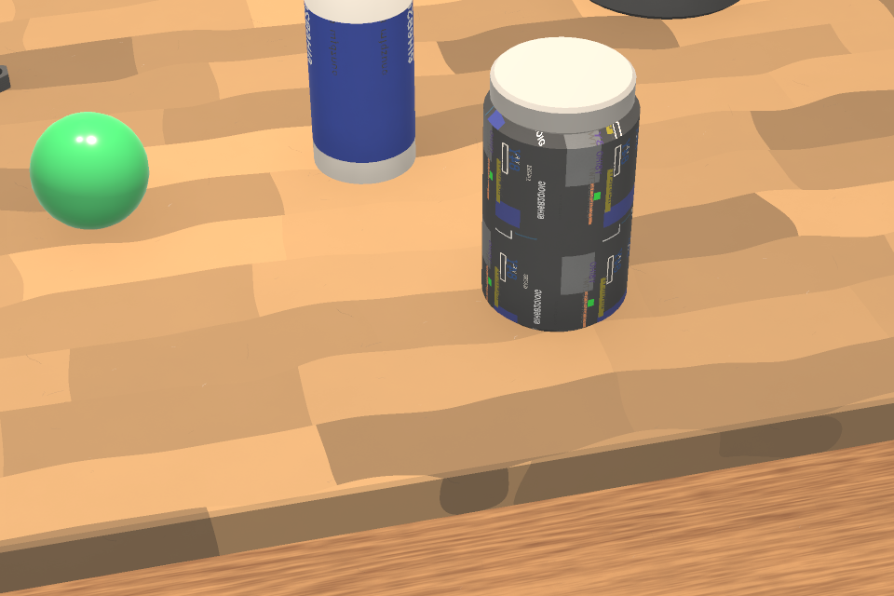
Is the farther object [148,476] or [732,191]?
[732,191]

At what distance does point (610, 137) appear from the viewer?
836mm

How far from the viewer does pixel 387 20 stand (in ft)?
3.135

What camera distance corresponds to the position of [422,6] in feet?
3.895

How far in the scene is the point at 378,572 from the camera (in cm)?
201.0

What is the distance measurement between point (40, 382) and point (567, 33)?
45.6 cm

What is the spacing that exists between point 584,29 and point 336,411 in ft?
1.345

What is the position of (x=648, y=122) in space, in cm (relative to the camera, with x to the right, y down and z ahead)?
(12.5, -10.8, 106.9)

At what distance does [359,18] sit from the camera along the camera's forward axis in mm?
949

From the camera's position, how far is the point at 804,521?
2.072 m

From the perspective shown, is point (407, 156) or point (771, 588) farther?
point (771, 588)

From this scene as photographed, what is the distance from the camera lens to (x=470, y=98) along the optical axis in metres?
1.092

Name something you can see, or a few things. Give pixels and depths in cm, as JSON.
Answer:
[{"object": "jar", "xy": [558, 182], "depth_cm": 84.2}]

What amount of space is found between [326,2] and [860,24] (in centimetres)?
40.7

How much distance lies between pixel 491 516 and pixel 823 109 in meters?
1.086

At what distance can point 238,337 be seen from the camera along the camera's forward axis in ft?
2.970

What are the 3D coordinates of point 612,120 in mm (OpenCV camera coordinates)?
(80, -85, 833)

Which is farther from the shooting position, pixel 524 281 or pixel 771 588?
pixel 771 588
